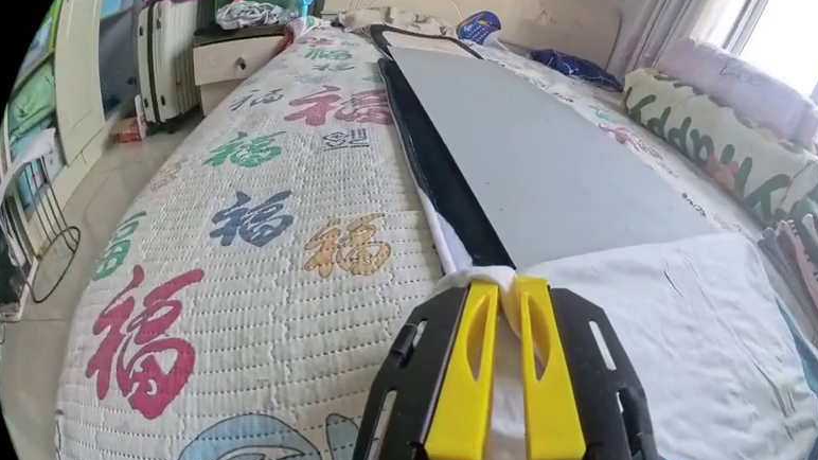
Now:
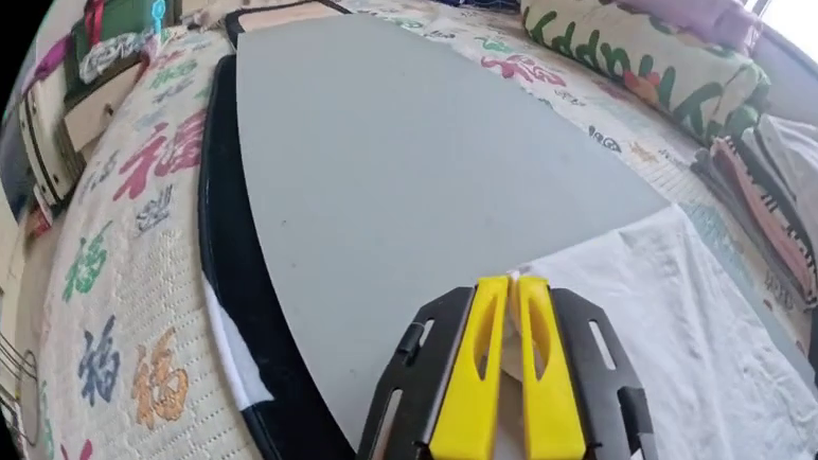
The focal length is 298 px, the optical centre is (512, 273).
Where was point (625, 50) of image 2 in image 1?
[711, 138]
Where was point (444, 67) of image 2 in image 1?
[575, 123]
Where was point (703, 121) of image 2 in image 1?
[771, 208]
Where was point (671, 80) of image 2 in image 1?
[748, 169]
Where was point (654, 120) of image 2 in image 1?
[730, 202]
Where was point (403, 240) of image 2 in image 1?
[576, 221]
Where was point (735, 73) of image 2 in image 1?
[803, 168]
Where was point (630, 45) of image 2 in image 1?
[716, 133]
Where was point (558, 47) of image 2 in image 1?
[653, 127]
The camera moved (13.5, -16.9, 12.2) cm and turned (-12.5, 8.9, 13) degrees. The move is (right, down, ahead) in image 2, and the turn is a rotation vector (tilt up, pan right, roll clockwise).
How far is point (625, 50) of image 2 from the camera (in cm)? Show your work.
Match in image 1: (711, 138)
Lens distortion: too large to triangulate
Depth ~ 118.4 cm
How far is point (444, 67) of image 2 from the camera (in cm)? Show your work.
Match in image 1: (575, 123)
Lens distortion: too large to triangulate
Depth ~ 75.3 cm
